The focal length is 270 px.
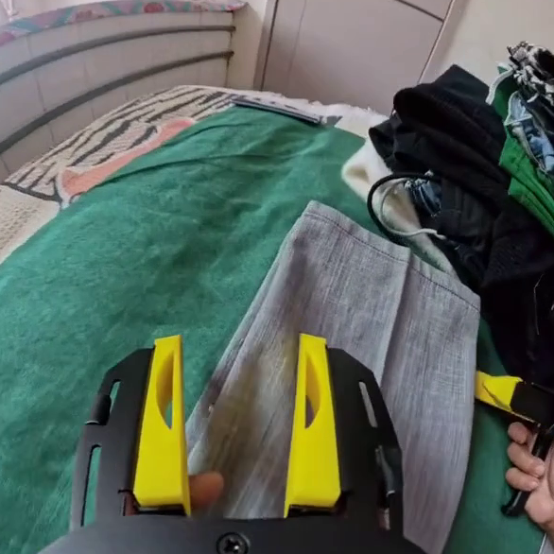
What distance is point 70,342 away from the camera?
16.7cm

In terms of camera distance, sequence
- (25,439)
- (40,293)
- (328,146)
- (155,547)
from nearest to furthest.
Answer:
(155,547) < (25,439) < (40,293) < (328,146)

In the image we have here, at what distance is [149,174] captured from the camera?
0.308 metres

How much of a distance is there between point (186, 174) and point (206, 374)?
0.833 ft

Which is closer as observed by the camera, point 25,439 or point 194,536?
point 194,536

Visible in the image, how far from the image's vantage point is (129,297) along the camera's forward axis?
0.207m

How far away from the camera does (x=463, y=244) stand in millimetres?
283

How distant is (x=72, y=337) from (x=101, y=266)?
0.237ft

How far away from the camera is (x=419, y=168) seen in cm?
32.4

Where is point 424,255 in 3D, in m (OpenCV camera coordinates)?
(0.209, -0.038, 0.355)

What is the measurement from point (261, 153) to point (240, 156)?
3.9 cm

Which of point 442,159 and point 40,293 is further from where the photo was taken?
point 442,159

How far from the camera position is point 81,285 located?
19.6cm

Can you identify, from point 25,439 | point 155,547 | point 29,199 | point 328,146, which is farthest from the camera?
point 328,146

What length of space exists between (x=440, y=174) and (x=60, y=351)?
43.5 centimetres

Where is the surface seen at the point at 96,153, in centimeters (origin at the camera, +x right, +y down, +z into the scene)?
(-28.2, -22.3, 36.2)

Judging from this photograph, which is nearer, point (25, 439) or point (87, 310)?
point (25, 439)

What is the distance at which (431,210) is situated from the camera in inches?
12.78

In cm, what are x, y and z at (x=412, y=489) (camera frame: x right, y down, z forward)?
(12.1, 16.4, 15.9)

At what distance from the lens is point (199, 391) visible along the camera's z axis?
7.02 inches

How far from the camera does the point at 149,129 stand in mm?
428

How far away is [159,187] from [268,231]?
5.48 inches

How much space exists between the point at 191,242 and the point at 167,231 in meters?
0.028
